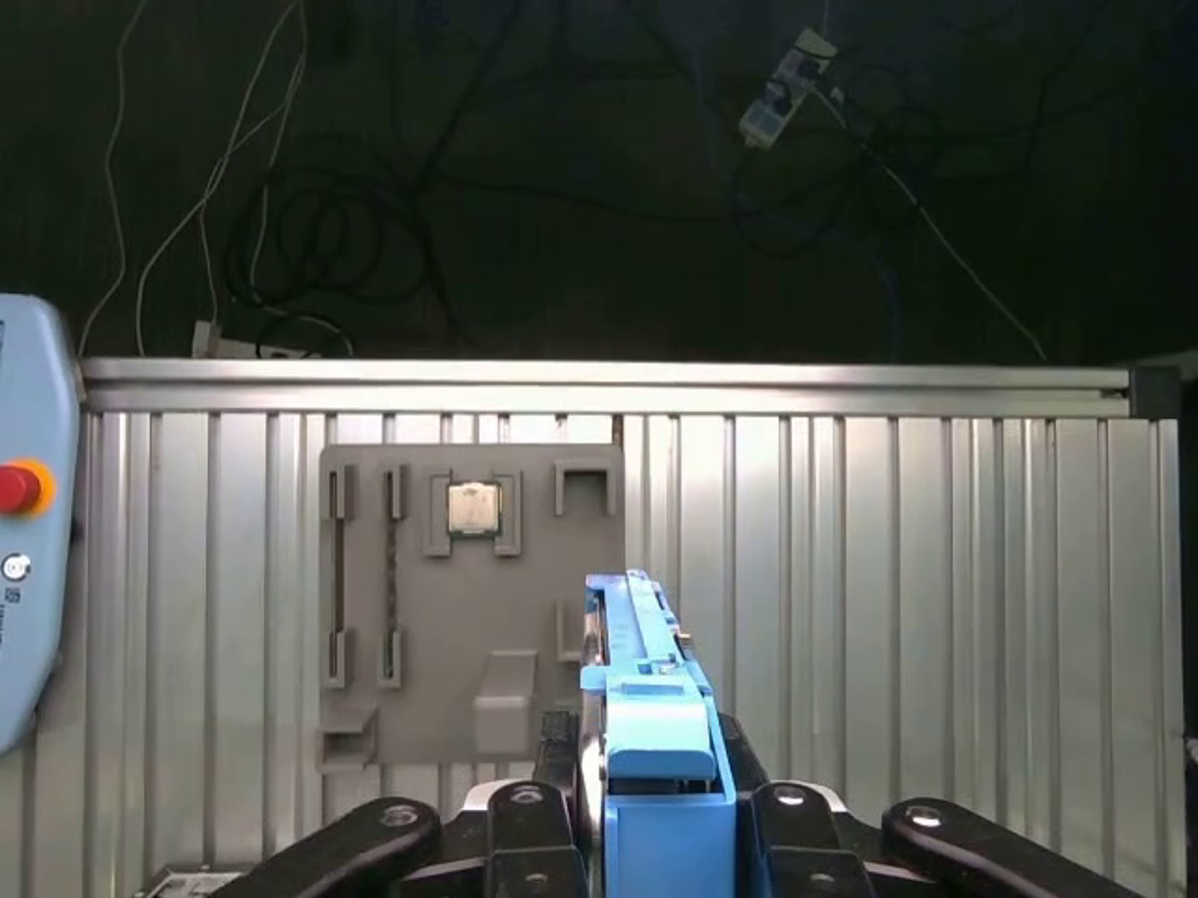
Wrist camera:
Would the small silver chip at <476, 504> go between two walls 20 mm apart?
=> nope
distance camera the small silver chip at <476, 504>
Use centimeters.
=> 49.3 cm from the camera.
